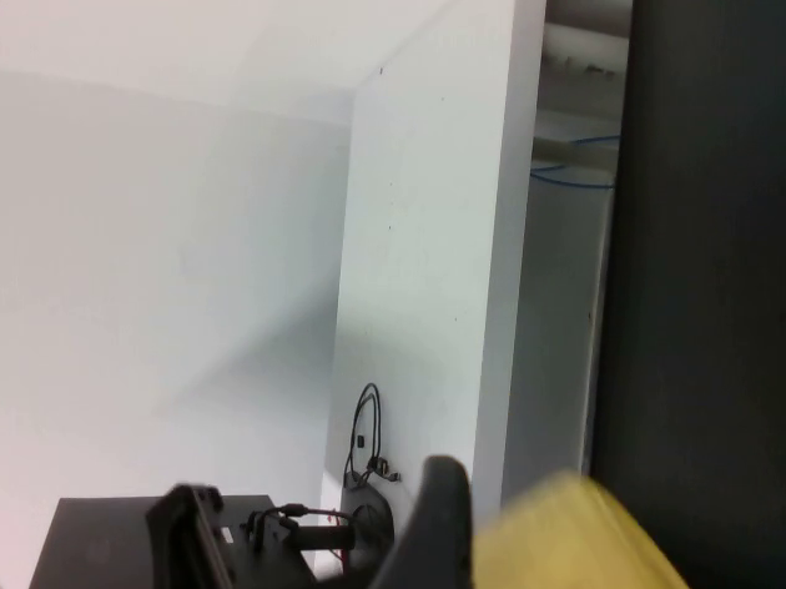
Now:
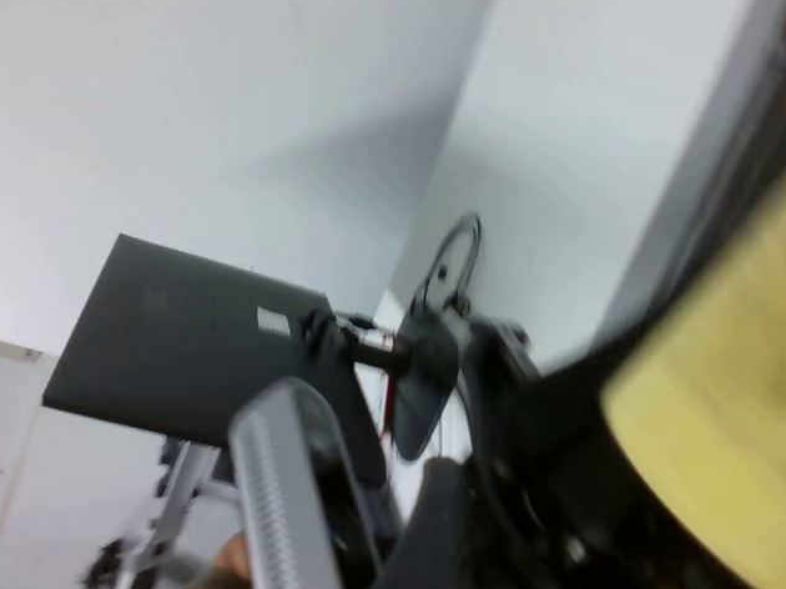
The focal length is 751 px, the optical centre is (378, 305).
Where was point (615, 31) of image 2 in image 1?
[422, 211]
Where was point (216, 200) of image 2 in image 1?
[149, 438]
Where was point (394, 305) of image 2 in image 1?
[332, 483]
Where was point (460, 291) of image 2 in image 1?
[377, 453]
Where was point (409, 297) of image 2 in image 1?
[342, 473]
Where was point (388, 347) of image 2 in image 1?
[331, 526]
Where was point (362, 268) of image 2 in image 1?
[303, 460]
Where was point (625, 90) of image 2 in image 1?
[440, 254]
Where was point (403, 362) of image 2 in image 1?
[349, 537]
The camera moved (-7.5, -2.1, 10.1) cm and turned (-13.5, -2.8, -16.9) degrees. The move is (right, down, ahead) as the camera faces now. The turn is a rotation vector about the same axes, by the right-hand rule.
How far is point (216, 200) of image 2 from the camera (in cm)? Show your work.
Same point in image 1: (149, 438)
Lens distortion: small
Corrected for the turn = (149, 438) rotated by (13.5, 2.8, 16.9) degrees = (187, 196)
Shift in x = 187 - 216 = -29 px
Pixels from centre = 187 - 378 = -191 px
Depth = (focal length · move right - pixels from centre · move ahead) / shift = (751 · (-7.5) - (-191) · 10.1) / (-29) = (-5632.5 - (-1929.1)) / (-29) = -3703.4 / (-29) = 127.7 cm
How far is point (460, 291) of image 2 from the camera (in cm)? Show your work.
Same point in image 1: (377, 453)
Lens distortion: small
Corrected for the turn = (377, 453) rotated by (13.5, 2.8, 16.9) degrees = (397, 275)
Shift in x = 397 - 460 = -63 px
Pixels from centre = 397 - 378 = 19 px
Depth = (focal length · move right - pixels from centre · move ahead) / shift = (751 · (-7.5) - 19 · 10.1) / (-63) = (-5632.5 - 191.9) / (-63) = -5824.4 / (-63) = 92.5 cm
